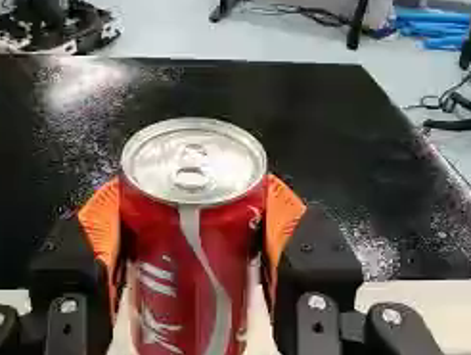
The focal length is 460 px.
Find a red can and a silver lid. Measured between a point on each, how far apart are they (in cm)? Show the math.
Red can: at (177, 260), depth: about 15.5 cm
Silver lid: at (184, 160), depth: about 16.5 cm
Gap across the image: about 3.3 cm
Depth gap = 16.5 - 15.5 = 1.0 cm
Straight-line distance = sqrt(gap across the image^2 + depth gap^2) = sqrt(3.3^2 + 1.0^2) = 3.4 cm
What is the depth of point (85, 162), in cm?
38.7
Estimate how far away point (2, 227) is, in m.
0.319
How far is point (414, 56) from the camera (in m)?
2.751
